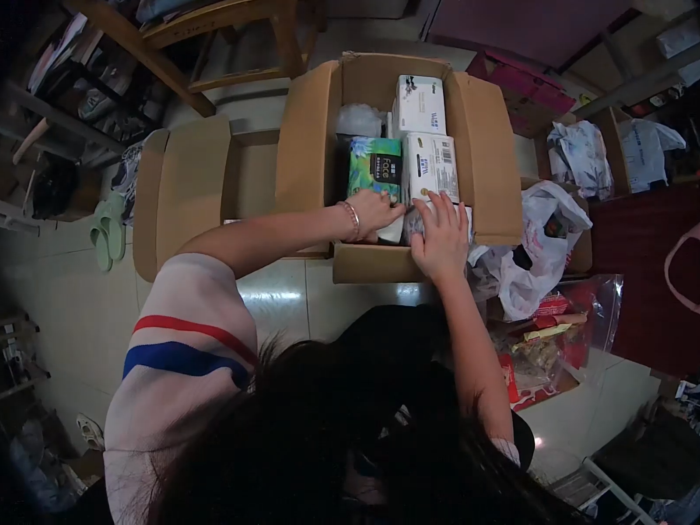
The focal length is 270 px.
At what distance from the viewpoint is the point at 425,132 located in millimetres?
434

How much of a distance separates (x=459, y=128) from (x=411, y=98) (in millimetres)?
110

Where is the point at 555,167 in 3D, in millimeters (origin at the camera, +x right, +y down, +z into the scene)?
(576, -274, 565)

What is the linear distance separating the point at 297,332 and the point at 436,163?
51.5 centimetres

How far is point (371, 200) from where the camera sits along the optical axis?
0.400 meters

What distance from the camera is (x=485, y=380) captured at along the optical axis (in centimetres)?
24.5

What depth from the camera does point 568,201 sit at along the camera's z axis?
0.380 metres

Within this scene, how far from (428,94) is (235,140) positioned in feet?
1.546

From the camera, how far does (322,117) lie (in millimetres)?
390

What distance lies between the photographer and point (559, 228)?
1.752 ft

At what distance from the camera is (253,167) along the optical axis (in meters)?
0.633

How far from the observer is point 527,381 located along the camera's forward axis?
1.553 ft

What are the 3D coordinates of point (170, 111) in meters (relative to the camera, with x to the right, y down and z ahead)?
(-0.591, -0.477, 0.618)

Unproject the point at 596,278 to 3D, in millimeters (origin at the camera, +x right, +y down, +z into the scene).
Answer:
(527, 35, 398)

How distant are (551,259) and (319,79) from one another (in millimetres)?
590

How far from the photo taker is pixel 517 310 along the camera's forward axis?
0.383 m
